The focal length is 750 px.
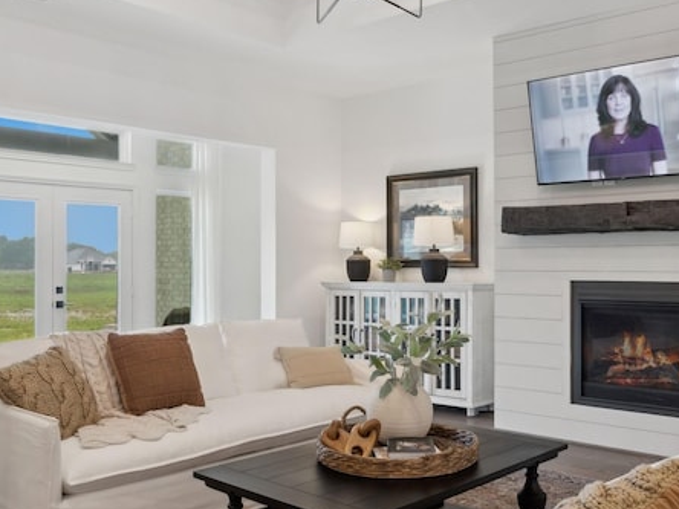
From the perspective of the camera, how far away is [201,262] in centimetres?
742

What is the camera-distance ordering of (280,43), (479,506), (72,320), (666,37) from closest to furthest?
(479,506) → (666,37) → (280,43) → (72,320)

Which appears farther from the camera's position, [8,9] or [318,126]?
[318,126]

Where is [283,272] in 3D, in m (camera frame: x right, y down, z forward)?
(-0.47, 0.16, 6.49)

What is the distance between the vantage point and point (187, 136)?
580 centimetres

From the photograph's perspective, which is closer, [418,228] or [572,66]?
[572,66]

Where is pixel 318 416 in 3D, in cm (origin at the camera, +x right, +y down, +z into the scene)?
(-10, 80, 374)

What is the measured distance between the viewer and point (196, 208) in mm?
7424

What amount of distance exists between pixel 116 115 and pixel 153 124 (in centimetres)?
29

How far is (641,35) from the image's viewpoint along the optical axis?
174 inches

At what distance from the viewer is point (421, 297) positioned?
5897mm

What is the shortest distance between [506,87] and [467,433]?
288 centimetres

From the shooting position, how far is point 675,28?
429 cm

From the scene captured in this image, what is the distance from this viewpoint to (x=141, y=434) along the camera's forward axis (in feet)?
10.4

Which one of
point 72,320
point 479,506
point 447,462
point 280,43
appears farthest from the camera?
point 72,320

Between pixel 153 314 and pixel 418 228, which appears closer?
pixel 418 228

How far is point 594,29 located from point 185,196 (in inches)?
164

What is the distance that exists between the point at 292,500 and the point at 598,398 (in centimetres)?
296

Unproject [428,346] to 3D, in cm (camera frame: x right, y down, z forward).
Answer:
(33, 34, 278)

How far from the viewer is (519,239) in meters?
5.00

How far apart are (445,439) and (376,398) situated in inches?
13.1

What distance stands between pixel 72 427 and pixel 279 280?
10.9ft

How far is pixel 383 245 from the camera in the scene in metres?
6.67
